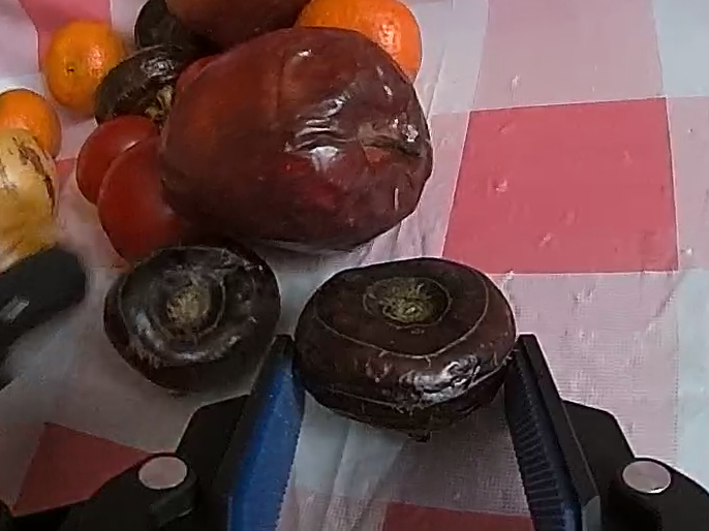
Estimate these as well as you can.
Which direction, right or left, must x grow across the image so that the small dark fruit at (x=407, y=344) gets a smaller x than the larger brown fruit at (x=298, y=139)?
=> Left
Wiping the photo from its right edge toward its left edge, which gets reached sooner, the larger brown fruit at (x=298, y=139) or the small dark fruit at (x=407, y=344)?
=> The small dark fruit
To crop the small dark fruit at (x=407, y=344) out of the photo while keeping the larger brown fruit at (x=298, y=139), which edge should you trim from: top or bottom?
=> Bottom
